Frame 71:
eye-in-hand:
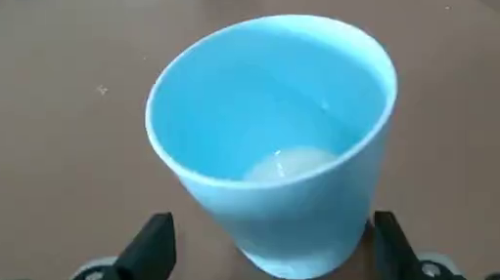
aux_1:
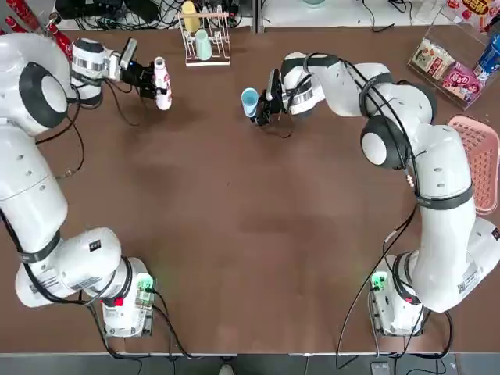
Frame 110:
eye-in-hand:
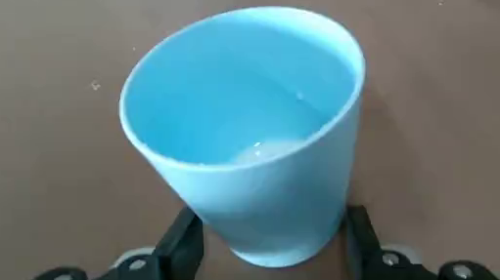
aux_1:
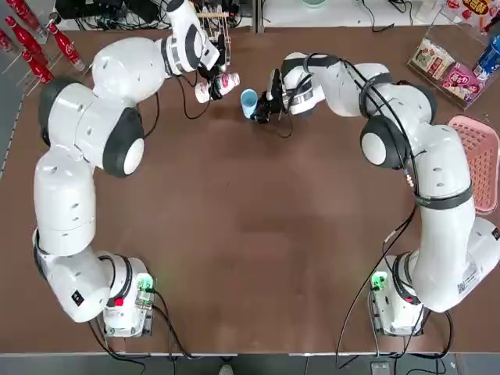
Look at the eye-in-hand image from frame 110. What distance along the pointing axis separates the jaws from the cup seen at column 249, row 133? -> 23 mm
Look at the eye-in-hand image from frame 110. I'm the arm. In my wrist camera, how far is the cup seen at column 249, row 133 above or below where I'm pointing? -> 30 mm up
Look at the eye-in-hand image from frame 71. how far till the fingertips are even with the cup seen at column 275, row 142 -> 24 mm
